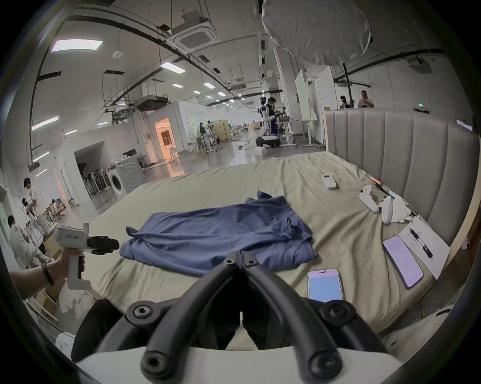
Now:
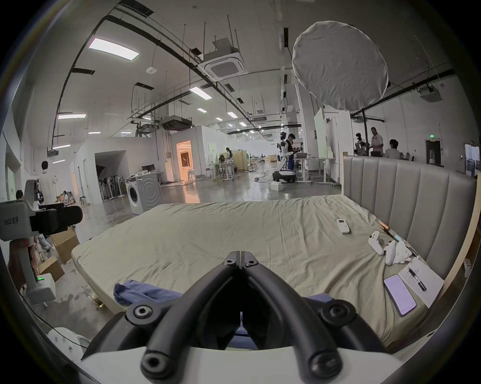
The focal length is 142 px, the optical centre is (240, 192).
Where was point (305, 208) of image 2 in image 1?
[287, 166]
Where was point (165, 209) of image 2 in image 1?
[145, 188]
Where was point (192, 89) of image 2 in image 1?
[163, 65]
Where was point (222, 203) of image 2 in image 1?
[200, 172]
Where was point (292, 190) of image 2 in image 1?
[277, 153]
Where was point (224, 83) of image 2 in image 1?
[197, 54]
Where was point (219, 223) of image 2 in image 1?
[195, 191]
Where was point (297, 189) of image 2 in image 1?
[282, 152]
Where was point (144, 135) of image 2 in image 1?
[121, 122]
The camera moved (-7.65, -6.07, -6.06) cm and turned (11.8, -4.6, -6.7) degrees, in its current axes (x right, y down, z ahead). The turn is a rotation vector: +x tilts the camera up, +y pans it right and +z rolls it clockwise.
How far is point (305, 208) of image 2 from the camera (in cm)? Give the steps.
Match in image 1: (287, 166)
Lens distortion: too large to triangulate
Depth by eye ≈ 93.3 cm
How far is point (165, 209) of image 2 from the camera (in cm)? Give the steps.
Match in image 1: (145, 188)
Lens distortion: too large to triangulate
Depth by eye ≈ 130.7 cm
